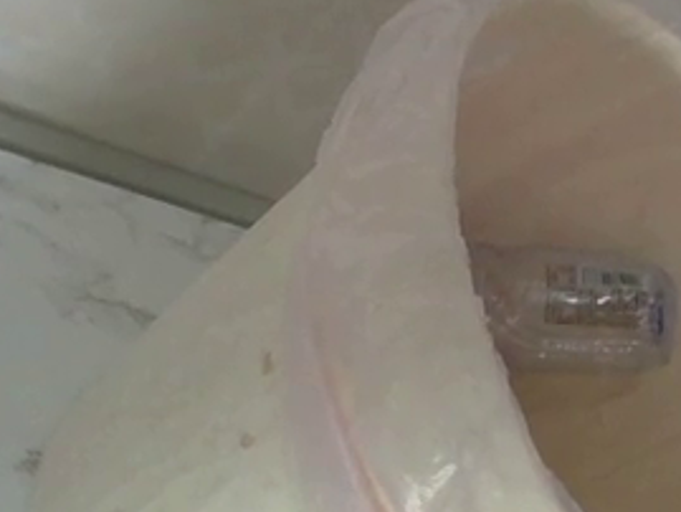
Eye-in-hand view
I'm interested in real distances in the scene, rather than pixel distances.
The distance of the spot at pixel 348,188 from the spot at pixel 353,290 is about 3.2 centimetres.
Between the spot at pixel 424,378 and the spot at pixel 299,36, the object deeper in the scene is the spot at pixel 299,36.
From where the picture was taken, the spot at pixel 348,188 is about 26.6 centimetres away.
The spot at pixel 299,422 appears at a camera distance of 26.9 centimetres.
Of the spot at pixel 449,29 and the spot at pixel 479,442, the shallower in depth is the spot at pixel 479,442.
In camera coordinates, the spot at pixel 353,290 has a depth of 24.8 centimetres.
